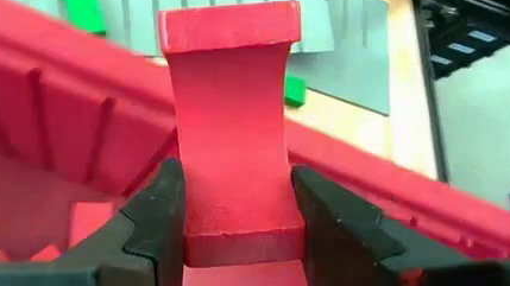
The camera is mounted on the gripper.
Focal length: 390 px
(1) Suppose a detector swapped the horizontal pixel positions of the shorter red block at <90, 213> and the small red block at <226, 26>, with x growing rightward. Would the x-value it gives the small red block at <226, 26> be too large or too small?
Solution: too small
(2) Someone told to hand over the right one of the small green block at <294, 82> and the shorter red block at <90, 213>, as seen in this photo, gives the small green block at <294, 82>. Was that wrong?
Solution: no
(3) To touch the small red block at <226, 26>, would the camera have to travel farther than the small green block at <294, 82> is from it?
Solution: no
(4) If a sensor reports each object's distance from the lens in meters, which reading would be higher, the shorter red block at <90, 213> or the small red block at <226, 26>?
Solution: the shorter red block
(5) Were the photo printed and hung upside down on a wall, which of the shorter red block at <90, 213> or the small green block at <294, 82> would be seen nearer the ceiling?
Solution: the shorter red block
